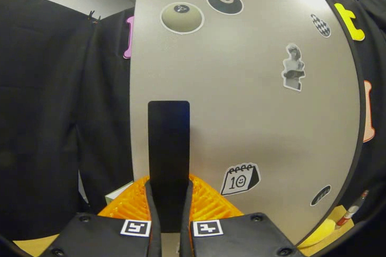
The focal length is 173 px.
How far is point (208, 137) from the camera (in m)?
0.175
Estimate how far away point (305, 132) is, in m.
0.176
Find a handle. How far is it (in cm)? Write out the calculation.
Position in the image: (169, 146)
Endpoints: (149, 166), (189, 166)
Size in the image = 189 − 149 = 40 px
Physical size ≈ 3.3 cm
Distance = focal length × physical size ÷ size in the image = 173 × 3.3 ÷ 40 = 14.3 cm
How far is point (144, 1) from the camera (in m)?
0.176
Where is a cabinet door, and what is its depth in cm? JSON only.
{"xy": [248, 110], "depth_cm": 17.7}
